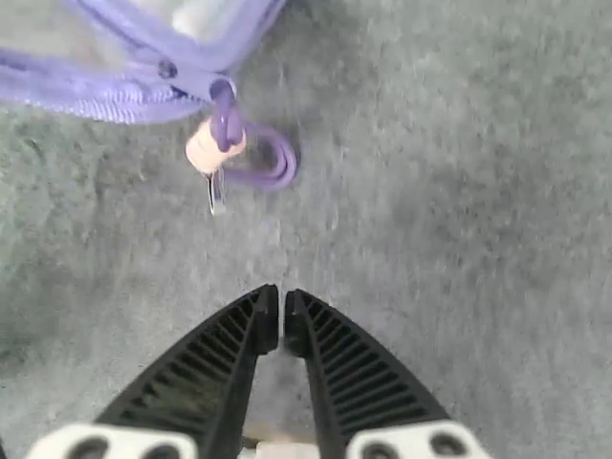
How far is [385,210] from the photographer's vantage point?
261mm

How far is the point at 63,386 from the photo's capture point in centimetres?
26.1

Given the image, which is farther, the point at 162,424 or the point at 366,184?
the point at 366,184

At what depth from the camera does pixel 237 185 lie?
26.1 centimetres

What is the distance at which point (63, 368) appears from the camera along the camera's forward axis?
0.262 m

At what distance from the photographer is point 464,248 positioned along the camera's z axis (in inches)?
10.23

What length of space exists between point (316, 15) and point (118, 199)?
163mm

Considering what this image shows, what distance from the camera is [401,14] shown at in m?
0.259

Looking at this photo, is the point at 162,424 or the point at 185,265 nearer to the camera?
the point at 162,424

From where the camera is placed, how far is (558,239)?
0.259 meters

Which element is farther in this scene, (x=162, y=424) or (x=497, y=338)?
(x=497, y=338)

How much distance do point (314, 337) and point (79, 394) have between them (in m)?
0.218

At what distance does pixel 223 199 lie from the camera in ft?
0.858

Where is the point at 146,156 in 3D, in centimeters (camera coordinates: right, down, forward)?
(-10.1, -4.5, 26.2)

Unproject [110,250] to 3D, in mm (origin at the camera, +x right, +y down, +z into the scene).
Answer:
(-123, 12, 263)

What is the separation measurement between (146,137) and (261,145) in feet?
0.229

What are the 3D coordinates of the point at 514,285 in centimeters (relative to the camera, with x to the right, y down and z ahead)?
(12.1, 3.3, 25.9)

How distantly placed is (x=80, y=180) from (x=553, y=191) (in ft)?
0.934

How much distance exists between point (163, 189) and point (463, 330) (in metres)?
0.200

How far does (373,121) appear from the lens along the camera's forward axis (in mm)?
261

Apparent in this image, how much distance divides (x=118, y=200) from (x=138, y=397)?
0.667 feet
